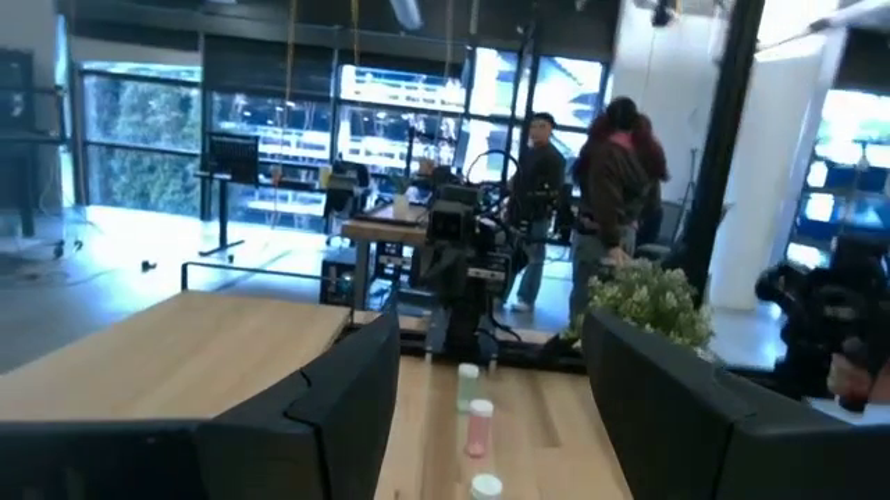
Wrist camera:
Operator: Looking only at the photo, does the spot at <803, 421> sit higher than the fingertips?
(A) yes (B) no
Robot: B
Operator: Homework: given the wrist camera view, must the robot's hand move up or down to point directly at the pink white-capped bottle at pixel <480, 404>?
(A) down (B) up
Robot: A
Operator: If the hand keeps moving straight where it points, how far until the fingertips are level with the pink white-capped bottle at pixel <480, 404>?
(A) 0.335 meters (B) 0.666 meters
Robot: A
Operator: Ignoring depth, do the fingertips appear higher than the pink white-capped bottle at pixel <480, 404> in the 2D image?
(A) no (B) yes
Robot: B
